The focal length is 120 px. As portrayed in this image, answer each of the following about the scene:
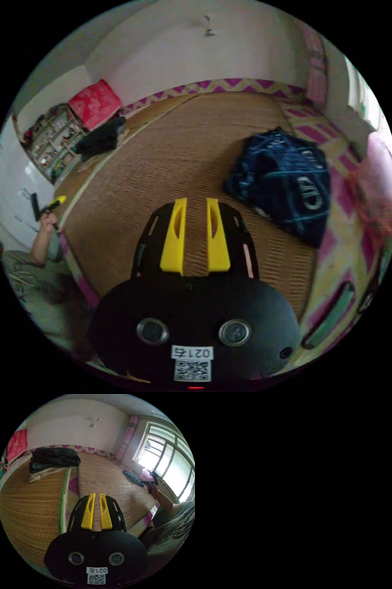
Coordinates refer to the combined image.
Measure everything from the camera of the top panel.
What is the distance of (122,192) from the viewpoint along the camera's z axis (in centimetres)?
33.1

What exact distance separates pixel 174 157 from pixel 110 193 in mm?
265

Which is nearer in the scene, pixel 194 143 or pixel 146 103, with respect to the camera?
pixel 194 143

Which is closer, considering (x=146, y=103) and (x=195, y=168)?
(x=195, y=168)

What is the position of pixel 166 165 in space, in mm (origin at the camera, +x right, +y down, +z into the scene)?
(-100, -109, 354)

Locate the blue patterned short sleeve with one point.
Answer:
[286,179]

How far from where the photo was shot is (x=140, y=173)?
363mm

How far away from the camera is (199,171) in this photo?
0.309 m

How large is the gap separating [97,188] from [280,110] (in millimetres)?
1123

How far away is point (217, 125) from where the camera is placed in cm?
45.4

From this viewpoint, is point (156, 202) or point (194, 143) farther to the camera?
point (194, 143)

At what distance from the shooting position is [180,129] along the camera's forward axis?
0.499 metres

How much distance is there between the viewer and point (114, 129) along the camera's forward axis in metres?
0.479

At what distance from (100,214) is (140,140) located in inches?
17.50

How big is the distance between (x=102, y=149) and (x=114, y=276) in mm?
690

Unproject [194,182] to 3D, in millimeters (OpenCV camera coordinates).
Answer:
(-7, -45, 290)

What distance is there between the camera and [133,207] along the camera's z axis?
0.285 metres

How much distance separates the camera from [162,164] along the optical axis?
36.0 centimetres

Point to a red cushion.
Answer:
[94, 104]
